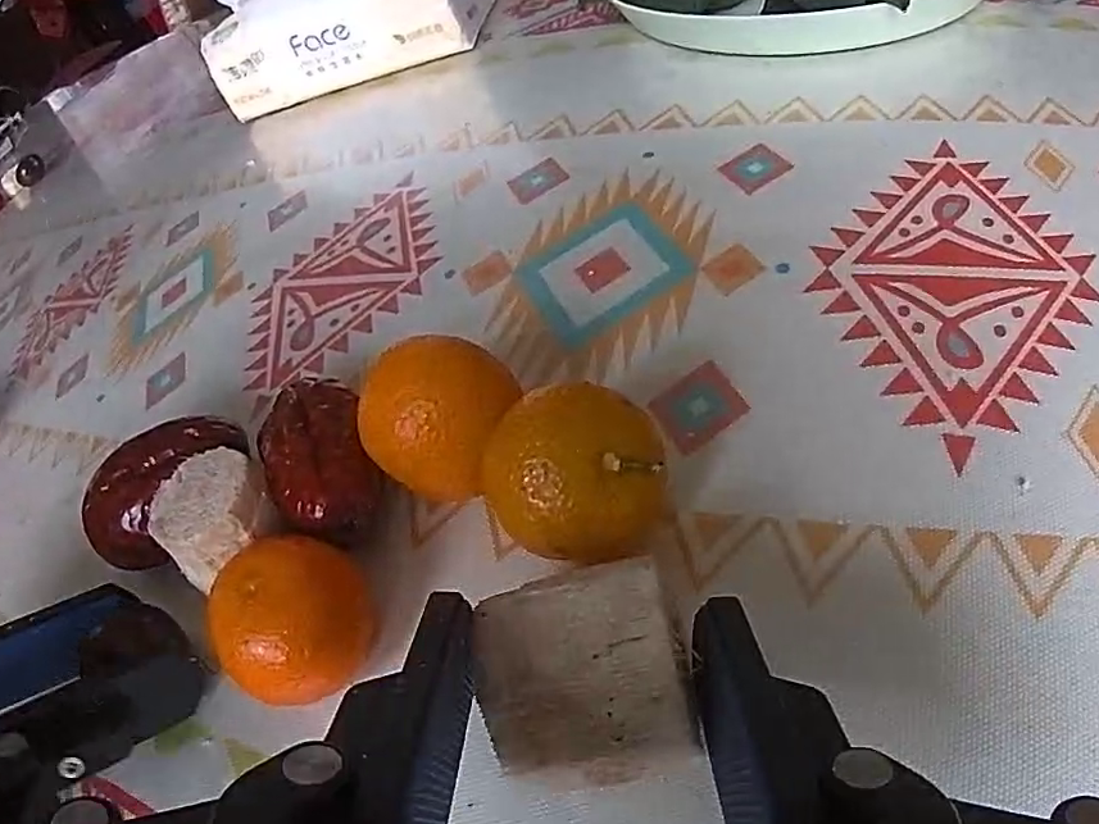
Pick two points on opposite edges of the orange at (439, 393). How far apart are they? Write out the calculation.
Real size ≈ 3.2 cm
Edges: (402, 485), (462, 339)
Size in pixels = √((462 - 402)² + (485 - 339)²) = 158 px
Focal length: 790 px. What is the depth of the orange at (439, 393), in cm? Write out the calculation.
Depth = focal length × real size / size in pixels = 790 × 3.2 / 158 = 16.0 cm
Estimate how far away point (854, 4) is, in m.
0.23
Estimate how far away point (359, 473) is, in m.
0.17
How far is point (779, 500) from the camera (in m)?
0.15
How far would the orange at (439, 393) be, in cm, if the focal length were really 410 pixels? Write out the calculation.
Depth = focal length × real size / size in pixels = 410 × 3.2 / 158 = 8.3 cm
